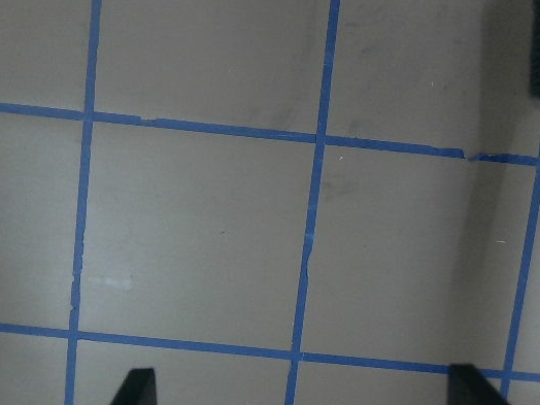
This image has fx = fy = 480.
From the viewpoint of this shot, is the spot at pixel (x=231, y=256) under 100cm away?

Yes

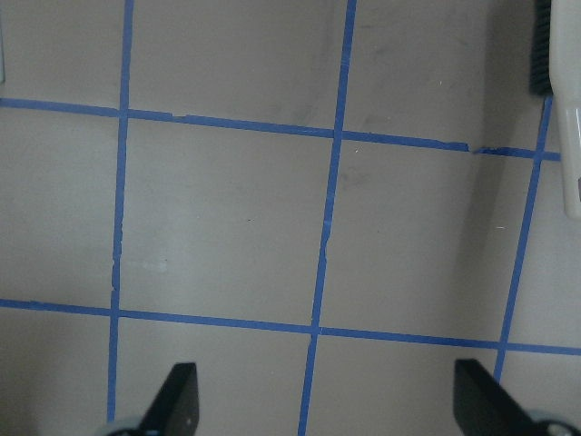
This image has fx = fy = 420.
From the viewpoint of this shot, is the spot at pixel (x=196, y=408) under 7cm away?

No

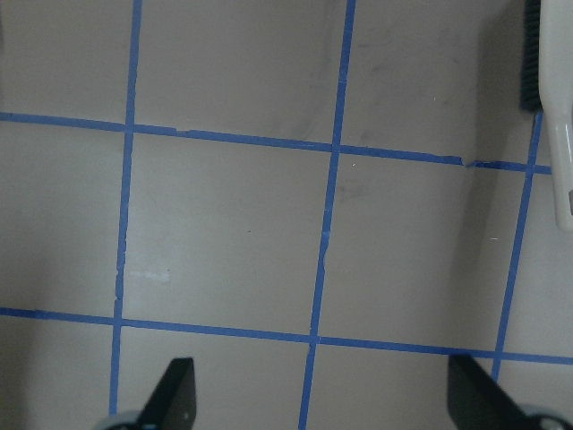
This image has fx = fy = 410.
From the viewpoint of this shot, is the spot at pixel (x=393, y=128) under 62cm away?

Yes

